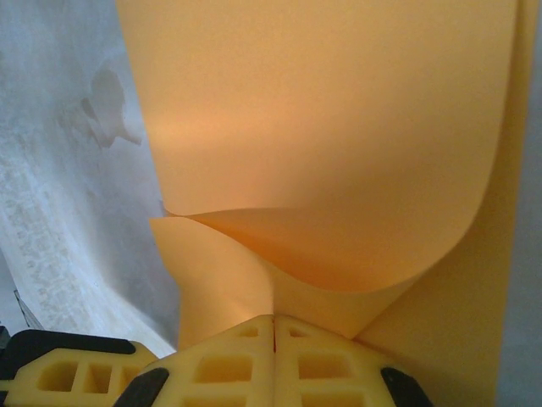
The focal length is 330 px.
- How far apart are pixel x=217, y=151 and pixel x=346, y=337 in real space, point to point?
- 6 centimeters
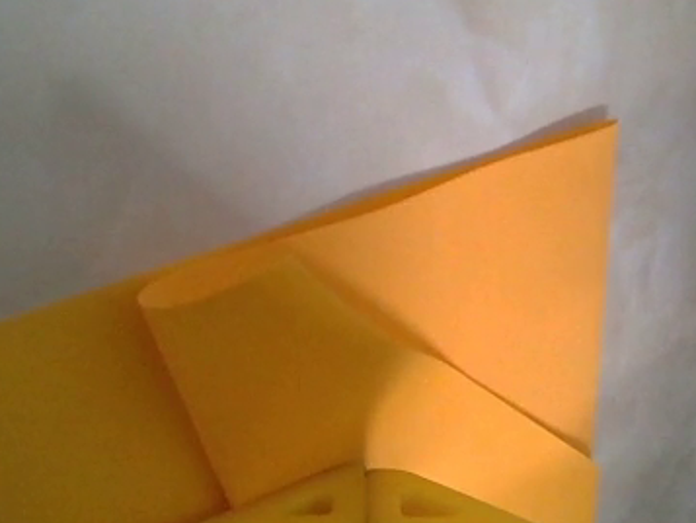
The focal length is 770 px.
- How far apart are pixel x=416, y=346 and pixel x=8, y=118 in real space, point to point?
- 6 centimeters
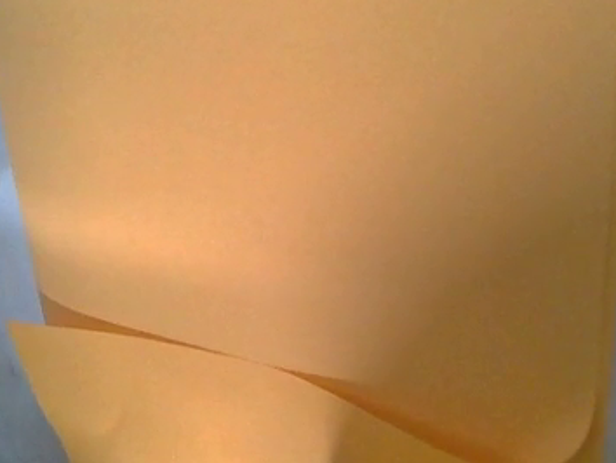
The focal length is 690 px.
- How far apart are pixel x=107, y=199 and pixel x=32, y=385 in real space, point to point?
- 6 centimeters
